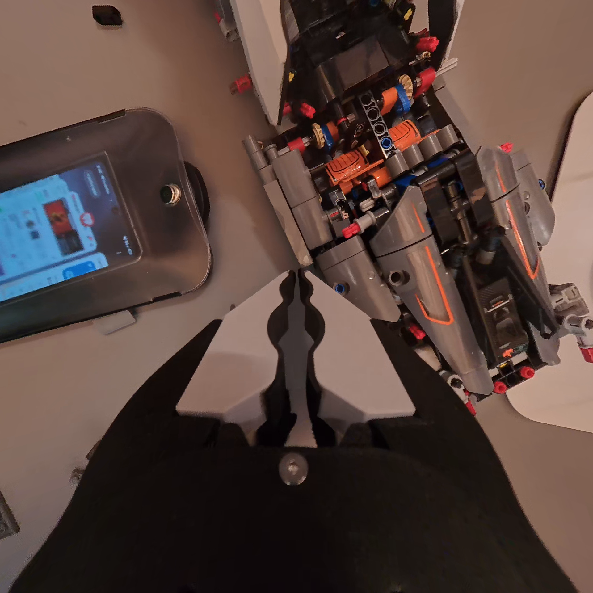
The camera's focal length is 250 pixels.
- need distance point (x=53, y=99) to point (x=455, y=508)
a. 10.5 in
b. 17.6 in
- a
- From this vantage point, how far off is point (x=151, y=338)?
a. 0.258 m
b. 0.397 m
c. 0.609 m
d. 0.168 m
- d
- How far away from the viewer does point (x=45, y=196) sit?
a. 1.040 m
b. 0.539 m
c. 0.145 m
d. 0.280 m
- c
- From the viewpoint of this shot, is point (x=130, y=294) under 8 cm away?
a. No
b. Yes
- a
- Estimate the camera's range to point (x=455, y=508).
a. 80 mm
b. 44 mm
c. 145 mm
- b
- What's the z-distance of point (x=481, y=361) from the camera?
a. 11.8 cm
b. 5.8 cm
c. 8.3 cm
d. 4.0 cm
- a
